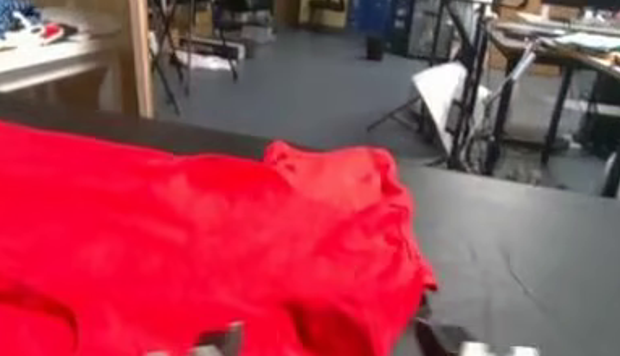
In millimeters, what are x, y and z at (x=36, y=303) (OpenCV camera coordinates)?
(-151, 69, 289)

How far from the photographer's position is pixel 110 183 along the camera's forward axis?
445 mm

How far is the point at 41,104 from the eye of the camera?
68.9 cm

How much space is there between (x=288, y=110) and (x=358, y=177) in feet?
10.568

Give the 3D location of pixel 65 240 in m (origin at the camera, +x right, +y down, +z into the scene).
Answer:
(-0.165, 0.042, 0.355)

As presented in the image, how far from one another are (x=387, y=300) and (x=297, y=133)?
2963mm

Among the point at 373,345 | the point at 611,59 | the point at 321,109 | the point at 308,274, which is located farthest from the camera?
the point at 321,109

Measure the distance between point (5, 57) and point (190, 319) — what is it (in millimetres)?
867

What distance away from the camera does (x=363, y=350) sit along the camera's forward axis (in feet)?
0.877

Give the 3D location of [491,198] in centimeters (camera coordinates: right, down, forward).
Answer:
(18.0, 2.1, 53.0)

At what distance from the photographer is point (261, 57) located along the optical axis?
5313mm

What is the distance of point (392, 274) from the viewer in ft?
1.150

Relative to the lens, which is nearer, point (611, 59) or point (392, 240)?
point (392, 240)

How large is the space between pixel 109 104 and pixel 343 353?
1172 millimetres

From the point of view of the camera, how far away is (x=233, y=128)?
10.752 ft

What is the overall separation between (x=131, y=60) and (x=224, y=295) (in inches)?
43.08

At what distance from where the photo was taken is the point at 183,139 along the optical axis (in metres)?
0.610

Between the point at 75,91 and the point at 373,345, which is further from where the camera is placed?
the point at 75,91

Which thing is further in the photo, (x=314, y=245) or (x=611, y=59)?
(x=611, y=59)

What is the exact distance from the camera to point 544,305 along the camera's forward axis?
367 millimetres

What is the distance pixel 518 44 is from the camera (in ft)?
6.778

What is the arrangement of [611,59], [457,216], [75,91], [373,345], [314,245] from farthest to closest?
[611,59], [75,91], [457,216], [314,245], [373,345]

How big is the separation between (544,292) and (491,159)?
1.868 meters
